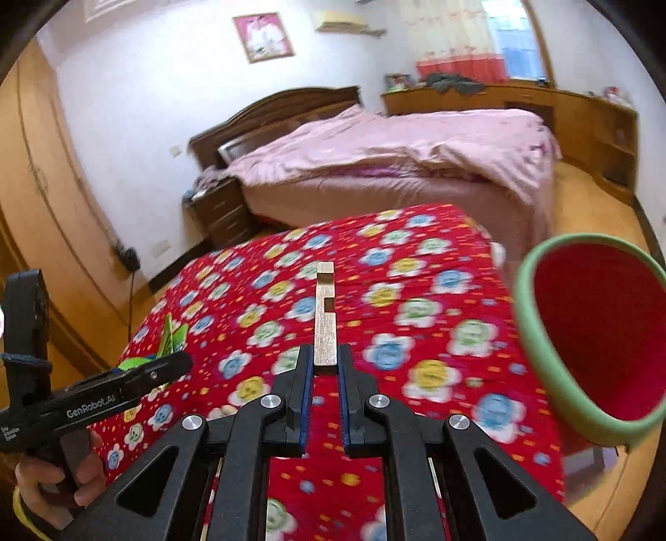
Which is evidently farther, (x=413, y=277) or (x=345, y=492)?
(x=413, y=277)

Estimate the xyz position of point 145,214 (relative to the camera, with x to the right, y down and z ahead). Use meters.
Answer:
(-1.463, -0.568, 1.643)

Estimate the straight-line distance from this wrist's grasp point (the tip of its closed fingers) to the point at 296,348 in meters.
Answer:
0.123

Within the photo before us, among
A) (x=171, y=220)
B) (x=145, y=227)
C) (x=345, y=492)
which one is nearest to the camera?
(x=345, y=492)

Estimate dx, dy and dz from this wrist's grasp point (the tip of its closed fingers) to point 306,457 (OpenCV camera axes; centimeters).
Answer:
(-1.6, 9.0, 2.7)

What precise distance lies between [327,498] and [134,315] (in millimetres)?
1311

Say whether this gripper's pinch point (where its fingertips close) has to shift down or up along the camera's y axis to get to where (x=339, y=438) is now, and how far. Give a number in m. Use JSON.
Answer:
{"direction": "down", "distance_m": 0.075}

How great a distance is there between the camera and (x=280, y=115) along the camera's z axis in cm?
206.1

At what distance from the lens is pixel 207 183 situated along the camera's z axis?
173.0 cm

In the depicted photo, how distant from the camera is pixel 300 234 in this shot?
43.9cm

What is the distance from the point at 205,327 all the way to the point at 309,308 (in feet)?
0.503

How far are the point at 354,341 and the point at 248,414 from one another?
6.66 inches

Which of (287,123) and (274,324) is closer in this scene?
(274,324)

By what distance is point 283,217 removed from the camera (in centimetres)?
158.9

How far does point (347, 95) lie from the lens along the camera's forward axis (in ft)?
7.963

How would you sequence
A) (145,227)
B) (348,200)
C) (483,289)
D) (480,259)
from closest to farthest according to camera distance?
(483,289), (480,259), (348,200), (145,227)

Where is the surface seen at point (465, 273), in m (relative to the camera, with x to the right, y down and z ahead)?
(0.145, -0.012, 0.243)

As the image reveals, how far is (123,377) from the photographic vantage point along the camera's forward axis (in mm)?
101

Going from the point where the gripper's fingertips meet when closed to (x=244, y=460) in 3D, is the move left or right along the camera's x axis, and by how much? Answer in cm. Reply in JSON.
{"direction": "left", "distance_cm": 2.1}

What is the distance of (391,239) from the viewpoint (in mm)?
342

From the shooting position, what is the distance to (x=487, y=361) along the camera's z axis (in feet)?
0.543

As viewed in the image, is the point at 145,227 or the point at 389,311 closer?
the point at 389,311

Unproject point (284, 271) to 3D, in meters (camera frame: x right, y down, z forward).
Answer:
(-0.060, -0.018, 0.362)

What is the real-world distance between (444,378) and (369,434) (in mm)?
134

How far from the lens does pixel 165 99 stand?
139.0cm

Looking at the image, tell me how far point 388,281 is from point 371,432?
223 mm

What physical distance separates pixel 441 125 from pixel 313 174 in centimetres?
84.2
